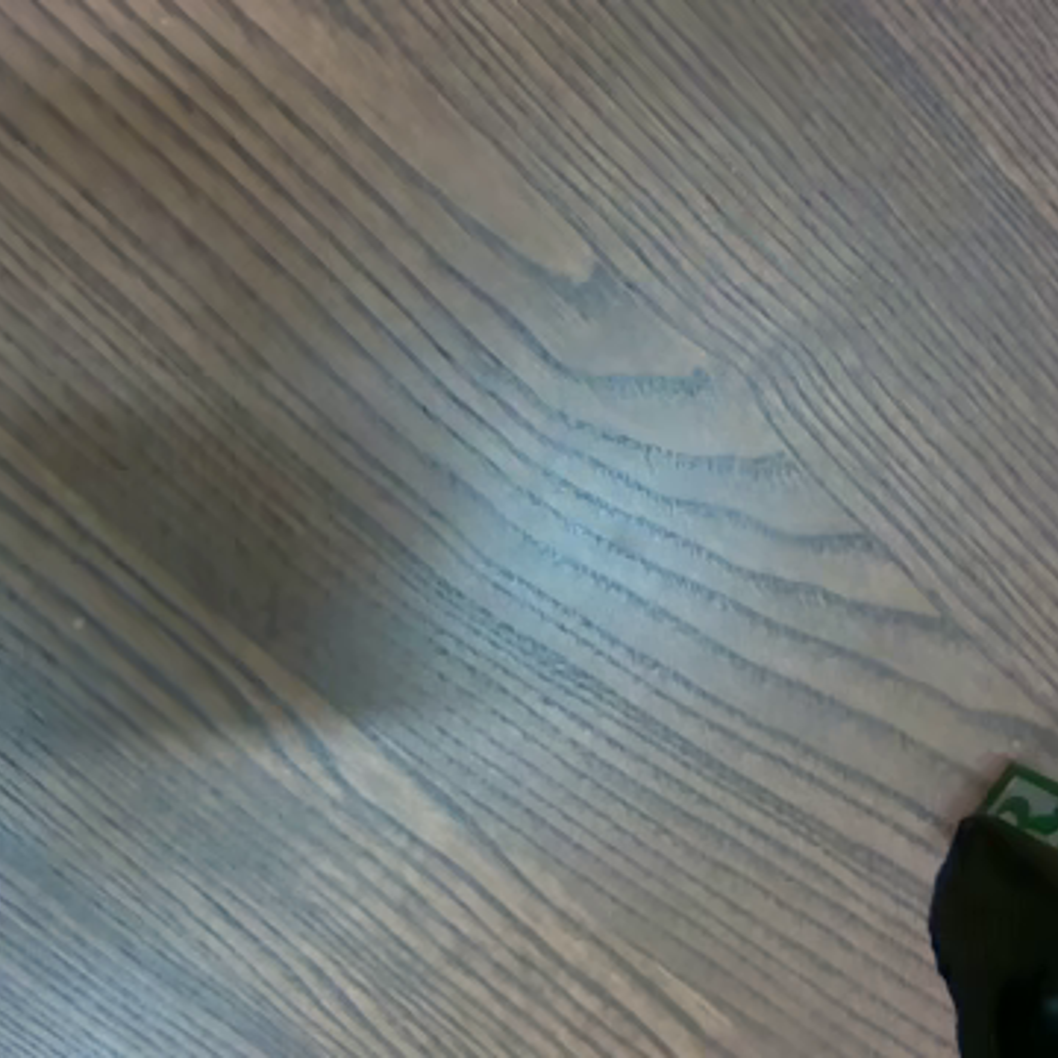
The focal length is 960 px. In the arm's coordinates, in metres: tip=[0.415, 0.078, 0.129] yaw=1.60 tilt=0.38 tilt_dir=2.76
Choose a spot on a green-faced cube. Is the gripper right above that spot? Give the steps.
Green-faced cube: at (1035, 806)
Spot straight below the gripper: (331, 611)
Offset right in the image ≈ 0.184 m
Offset up in the image ≈ -0.053 m
Image right, in the arm's axes = (cos(yaw), sin(yaw)) = (cos(1.60), sin(1.60)) = (-0.029, 1.000)
Image up, in the arm's axes = (-sin(yaw), cos(yaw)) = (-1.000, -0.029)
Move = offset right × image right + offset up × image up = 0.184 × (-0.029, 1.000) + (-0.053) × (-1.000, -0.029) = (0.048, 0.186) m
Goal = tip + move = (0.415, 0.078) + (0.048, 0.186) = (0.463, 0.264) m
Distance to move = √(0.048² + 0.186²) = 0.192 m
Lined up (within 0.02 m)? 0.192 ≥ 0.02, so no
